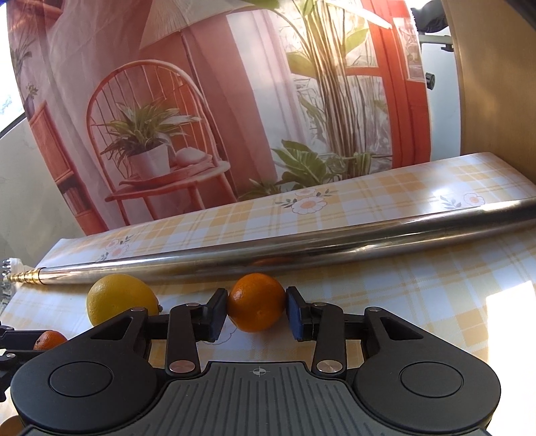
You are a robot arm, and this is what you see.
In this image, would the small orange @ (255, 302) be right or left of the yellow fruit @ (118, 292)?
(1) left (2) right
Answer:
(2)
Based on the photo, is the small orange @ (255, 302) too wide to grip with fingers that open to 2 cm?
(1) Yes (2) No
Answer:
(1)
